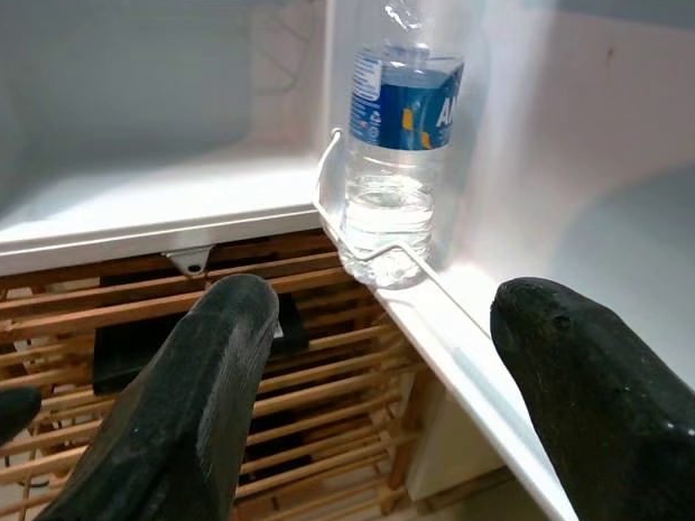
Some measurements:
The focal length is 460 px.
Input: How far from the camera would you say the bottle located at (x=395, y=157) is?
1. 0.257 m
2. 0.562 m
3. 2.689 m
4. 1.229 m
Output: 1.
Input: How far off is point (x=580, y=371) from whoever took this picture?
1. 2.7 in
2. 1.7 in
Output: 1.
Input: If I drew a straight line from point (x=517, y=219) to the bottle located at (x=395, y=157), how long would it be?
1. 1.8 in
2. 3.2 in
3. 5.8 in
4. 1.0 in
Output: 2.
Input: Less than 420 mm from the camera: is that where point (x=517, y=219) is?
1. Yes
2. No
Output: 1.
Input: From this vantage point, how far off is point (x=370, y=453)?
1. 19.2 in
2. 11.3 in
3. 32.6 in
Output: 3.
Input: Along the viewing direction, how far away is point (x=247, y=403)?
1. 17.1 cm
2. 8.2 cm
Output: 2.
